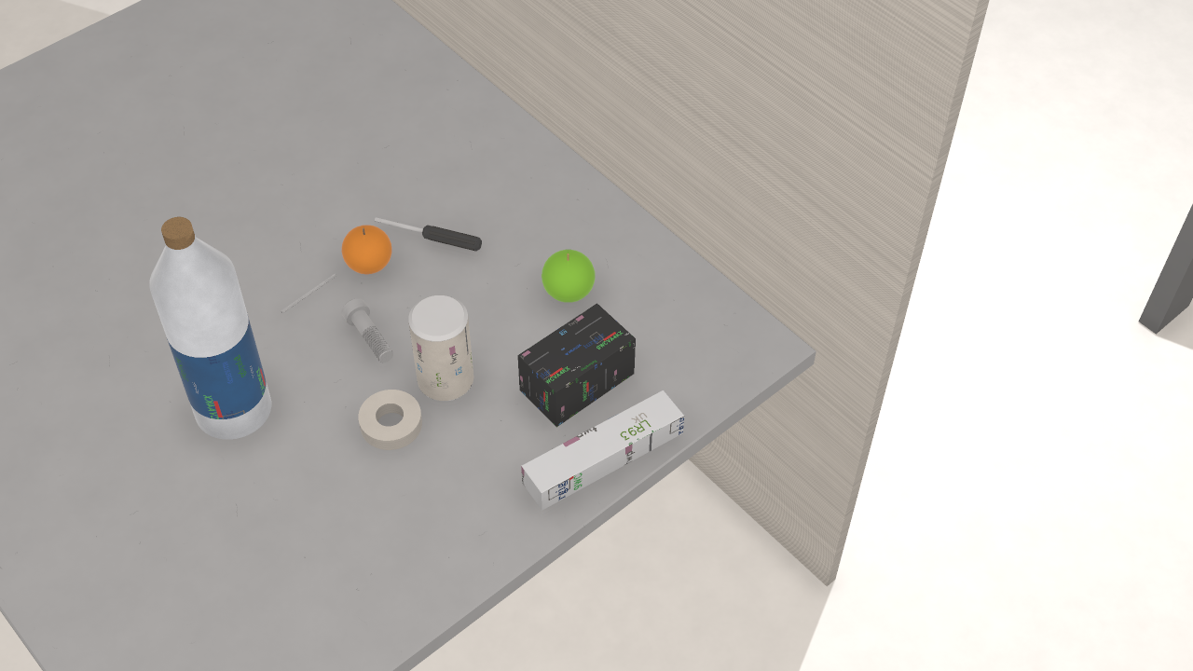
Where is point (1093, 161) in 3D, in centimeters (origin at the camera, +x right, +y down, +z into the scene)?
(99.2, -34.7, 305.2)

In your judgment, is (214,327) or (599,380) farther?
(599,380)

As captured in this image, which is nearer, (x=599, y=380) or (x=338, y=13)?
(x=599, y=380)

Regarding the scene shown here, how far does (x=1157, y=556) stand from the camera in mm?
2501

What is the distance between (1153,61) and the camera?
3.235 meters

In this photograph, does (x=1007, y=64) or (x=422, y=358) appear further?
(x=1007, y=64)

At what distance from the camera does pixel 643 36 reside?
201.8 cm

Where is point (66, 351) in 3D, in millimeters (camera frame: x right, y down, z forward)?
(-629, 19, 1816)

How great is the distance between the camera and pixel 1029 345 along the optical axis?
2.768m

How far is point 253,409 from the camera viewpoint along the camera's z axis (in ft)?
5.650

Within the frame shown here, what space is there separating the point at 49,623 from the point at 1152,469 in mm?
1823

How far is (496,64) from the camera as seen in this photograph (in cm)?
238.4

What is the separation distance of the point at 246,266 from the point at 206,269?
1.155ft

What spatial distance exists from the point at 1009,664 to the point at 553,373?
3.511 ft

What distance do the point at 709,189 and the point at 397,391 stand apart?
574 mm

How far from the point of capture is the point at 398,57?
213.5 centimetres

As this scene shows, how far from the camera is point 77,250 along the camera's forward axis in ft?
6.279
